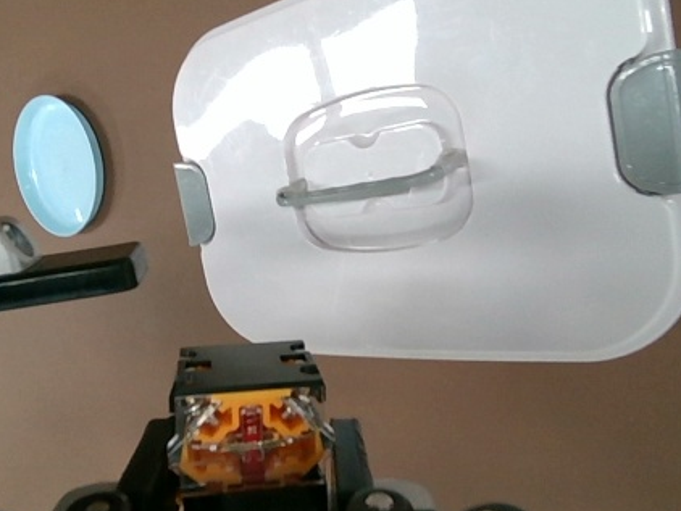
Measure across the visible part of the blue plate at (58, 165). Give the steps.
Real size ≈ 18.5 cm
Edge pixels: (58, 99), (58, 236)
Apparent size = 236 - 99 = 137 px
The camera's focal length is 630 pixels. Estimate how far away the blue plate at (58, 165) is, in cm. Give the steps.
Depth = focal length × real size / apparent size = 630 × 18.5 / 137 = 85.1 cm
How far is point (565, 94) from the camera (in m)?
0.308
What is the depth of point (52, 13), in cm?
78.6
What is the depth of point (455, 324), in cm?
36.8
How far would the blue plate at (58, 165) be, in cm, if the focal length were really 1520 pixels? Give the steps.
Depth = focal length × real size / apparent size = 1520 × 18.5 / 137 = 205.3 cm
